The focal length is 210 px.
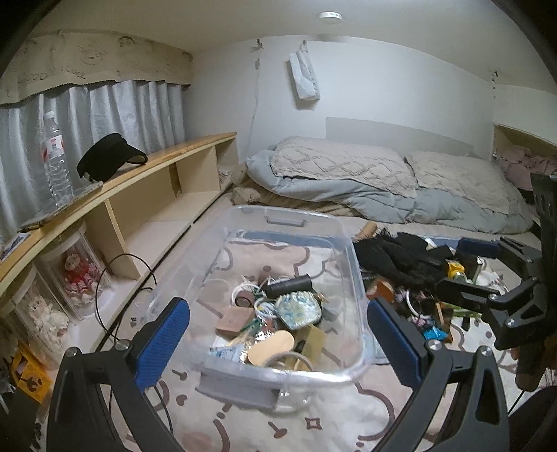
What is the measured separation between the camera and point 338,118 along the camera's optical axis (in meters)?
1.105

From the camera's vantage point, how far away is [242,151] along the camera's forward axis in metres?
1.300

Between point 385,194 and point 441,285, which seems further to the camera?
point 385,194

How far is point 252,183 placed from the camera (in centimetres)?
93.1

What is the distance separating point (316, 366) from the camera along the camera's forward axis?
34.8 cm

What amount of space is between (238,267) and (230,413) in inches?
15.74

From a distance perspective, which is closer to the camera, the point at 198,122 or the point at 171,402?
the point at 171,402

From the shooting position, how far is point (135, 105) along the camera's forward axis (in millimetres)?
690

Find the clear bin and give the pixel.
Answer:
(352, 264)

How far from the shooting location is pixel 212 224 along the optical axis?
40.5cm

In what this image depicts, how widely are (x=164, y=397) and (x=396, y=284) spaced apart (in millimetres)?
507

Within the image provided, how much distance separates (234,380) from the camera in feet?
0.566

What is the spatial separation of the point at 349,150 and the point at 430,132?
703 mm

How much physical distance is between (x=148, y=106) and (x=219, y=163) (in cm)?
63.7

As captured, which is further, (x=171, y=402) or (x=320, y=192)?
(x=320, y=192)

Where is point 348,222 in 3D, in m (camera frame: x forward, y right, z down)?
(0.854, 0.299, -0.069)

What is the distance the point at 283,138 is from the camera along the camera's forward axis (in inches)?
48.28

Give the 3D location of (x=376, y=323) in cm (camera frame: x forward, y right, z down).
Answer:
(9.6, 5.2, 4.4)
